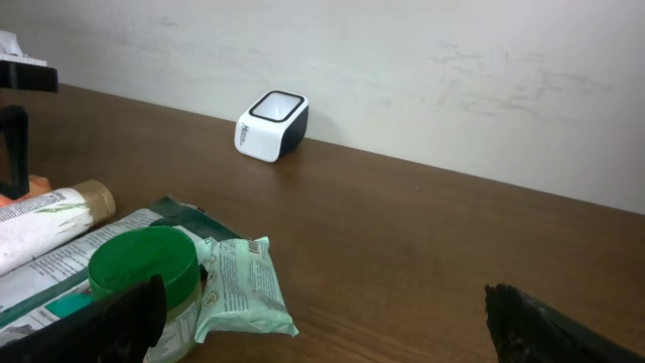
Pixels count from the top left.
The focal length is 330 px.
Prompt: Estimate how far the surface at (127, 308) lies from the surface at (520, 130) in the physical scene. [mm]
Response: My estimate is 602 mm.

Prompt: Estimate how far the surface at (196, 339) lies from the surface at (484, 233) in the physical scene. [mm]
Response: My estimate is 374 mm.

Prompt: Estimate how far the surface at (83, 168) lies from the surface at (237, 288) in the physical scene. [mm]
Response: My estimate is 358 mm.

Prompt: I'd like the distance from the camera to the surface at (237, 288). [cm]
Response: It's about 26.0 cm away.

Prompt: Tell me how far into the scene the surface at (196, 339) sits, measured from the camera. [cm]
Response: Looks like 22.5 cm.

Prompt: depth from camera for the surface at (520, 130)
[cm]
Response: Looks like 53.5 cm.

